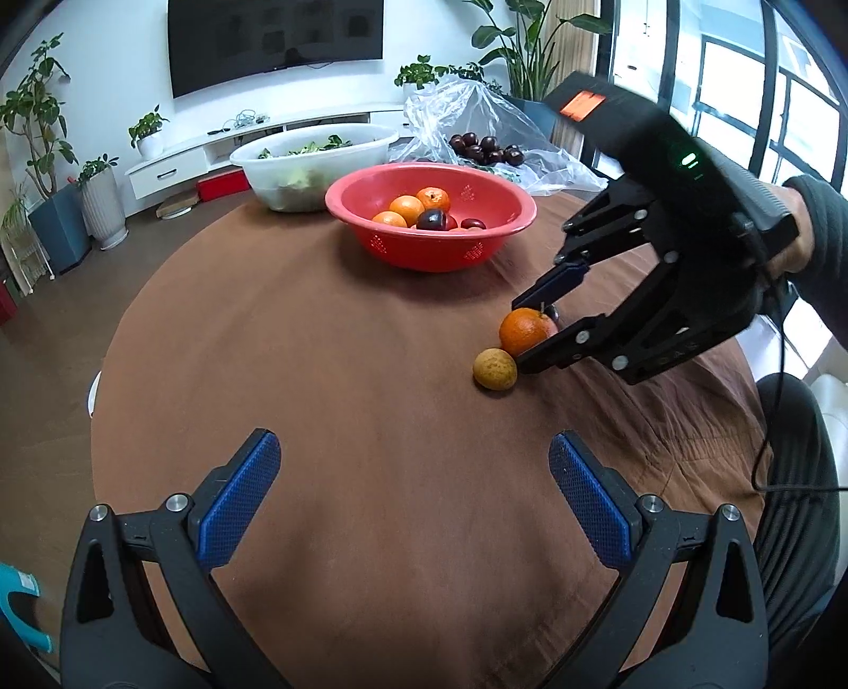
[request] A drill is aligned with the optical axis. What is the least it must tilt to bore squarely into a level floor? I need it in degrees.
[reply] 43 degrees
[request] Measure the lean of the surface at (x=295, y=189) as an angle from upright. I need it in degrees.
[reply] 15 degrees
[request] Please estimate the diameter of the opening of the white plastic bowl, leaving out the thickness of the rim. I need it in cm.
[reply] 22.0 cm
